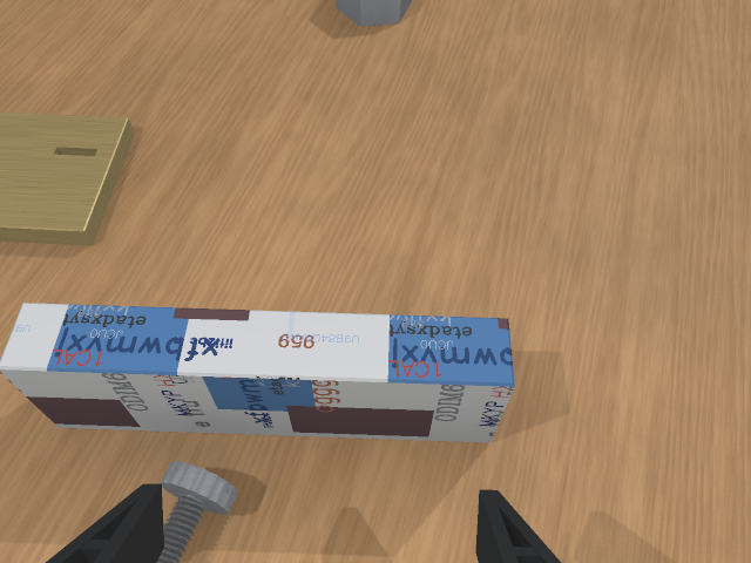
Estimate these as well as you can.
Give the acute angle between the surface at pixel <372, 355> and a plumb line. around 90°
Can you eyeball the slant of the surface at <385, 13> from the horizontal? around 90°
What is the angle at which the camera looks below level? around 56°
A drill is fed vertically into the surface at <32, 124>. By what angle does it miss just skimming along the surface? around 90°
